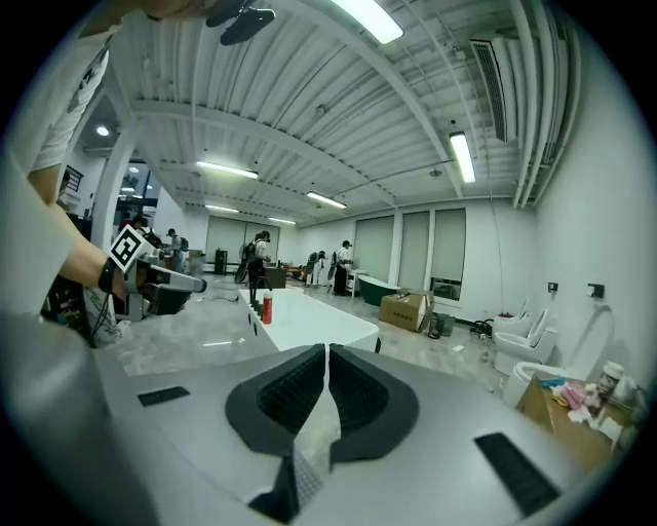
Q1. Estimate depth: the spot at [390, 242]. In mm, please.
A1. 4438mm

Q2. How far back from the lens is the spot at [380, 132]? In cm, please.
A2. 173cm

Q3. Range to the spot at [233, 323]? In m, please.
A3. 1.99m

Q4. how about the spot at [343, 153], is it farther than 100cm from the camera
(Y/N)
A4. Y

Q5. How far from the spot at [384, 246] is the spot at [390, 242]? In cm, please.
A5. 22cm

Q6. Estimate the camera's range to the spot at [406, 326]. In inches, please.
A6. 96in

